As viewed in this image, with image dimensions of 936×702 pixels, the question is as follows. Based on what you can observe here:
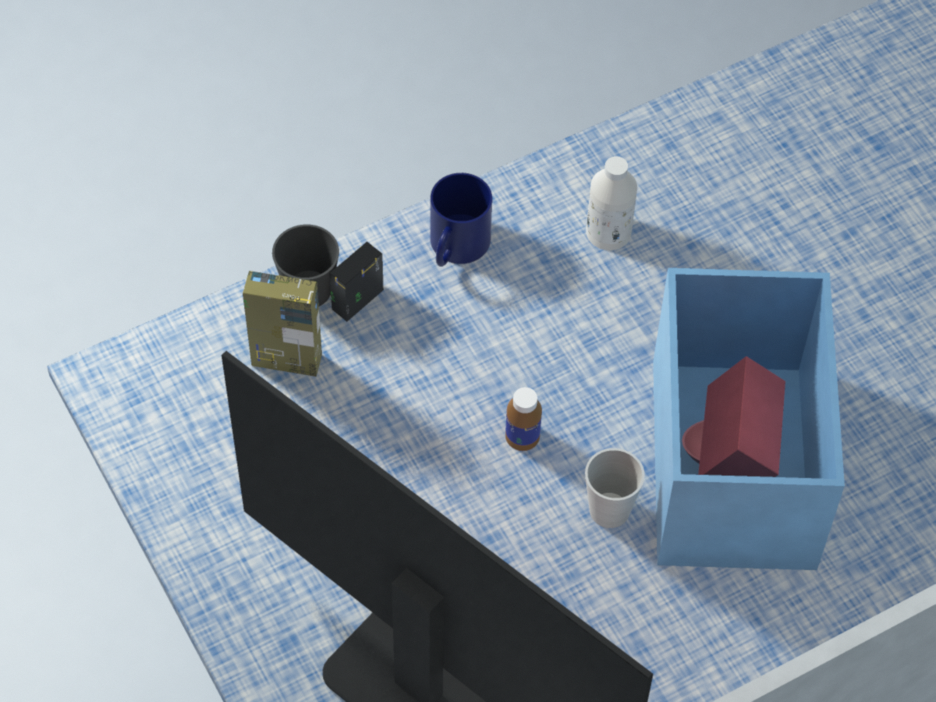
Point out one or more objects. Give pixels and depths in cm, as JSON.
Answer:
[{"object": "mug", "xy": [460, 218], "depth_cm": 311.3}, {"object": "monitor", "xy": [410, 575], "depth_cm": 251.9}]

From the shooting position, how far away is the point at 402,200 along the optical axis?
169.16 inches

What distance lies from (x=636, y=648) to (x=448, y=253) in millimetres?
611

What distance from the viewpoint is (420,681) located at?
2.67 meters

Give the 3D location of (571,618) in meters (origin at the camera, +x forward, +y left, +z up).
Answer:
(2.309, -0.105, -0.272)

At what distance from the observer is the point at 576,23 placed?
4532 mm

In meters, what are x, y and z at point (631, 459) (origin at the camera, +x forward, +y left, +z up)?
(2.822, -0.203, -0.135)

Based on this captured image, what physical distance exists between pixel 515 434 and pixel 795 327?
383 millimetres

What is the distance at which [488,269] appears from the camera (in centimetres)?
307.4

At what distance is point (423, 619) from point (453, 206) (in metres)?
0.76

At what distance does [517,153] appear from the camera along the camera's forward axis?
14.301ft

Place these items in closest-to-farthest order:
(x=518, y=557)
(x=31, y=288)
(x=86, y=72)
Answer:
(x=518, y=557), (x=31, y=288), (x=86, y=72)

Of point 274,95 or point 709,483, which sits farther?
point 274,95

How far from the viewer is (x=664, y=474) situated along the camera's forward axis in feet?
9.12

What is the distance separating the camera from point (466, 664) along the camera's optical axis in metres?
2.61

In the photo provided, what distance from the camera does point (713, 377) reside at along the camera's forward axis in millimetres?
2986

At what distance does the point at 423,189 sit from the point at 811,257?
1.35 meters

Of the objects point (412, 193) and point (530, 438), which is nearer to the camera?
point (530, 438)
